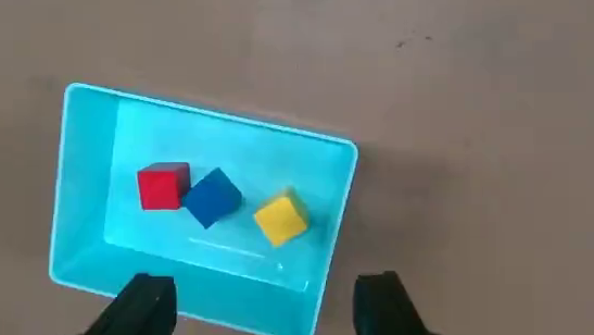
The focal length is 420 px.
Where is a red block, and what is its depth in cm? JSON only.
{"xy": [164, 182], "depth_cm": 50.5}
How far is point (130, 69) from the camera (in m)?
0.540
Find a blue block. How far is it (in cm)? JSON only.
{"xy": [215, 198], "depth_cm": 50.5}
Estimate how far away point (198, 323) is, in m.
0.596
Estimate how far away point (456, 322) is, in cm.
55.4
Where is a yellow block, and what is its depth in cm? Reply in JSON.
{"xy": [282, 215], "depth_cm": 49.6}
